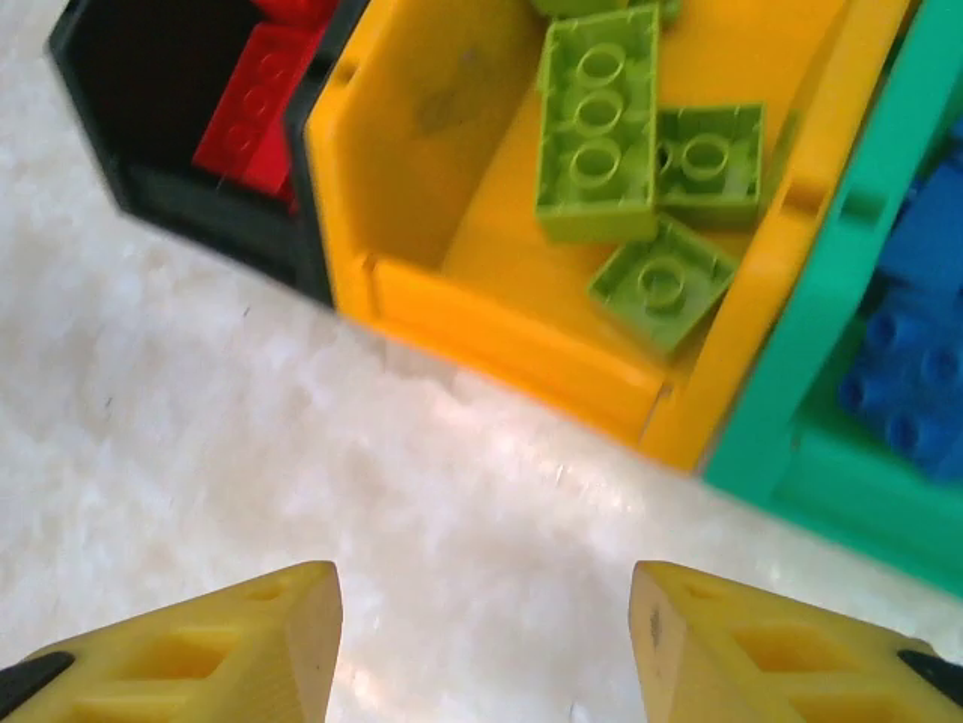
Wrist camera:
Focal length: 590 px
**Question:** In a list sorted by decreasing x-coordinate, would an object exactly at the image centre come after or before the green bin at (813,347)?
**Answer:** after

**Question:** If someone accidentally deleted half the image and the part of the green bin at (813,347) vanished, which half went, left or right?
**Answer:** right

